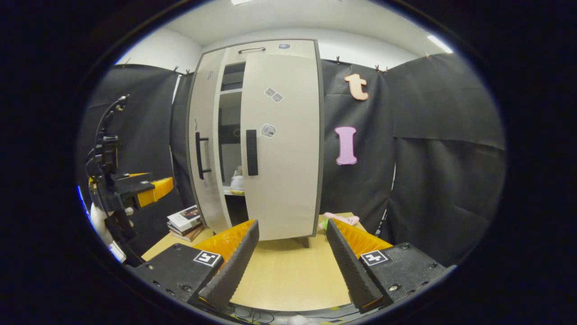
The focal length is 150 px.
Identify the one closer to the camera: the white shoe at column 237, row 181 or the tall pale shoe cabinet at column 266, row 135.
The tall pale shoe cabinet.
What's the z-distance of the spot at column 411, row 152 from the camera?
75.4 centimetres.
How far off is the spot at column 329, row 271 from the white shoe at column 237, row 181?
55.4 centimetres.
